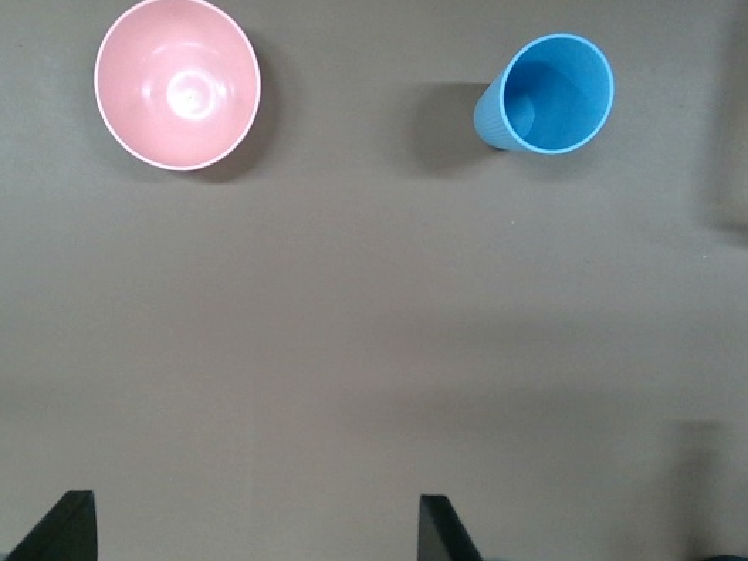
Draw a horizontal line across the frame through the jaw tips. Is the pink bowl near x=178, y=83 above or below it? above
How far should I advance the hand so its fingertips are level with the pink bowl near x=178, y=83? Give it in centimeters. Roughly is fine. 35 centimeters
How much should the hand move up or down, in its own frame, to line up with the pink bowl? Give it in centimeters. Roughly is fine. 22 centimeters up
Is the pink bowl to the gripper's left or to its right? left
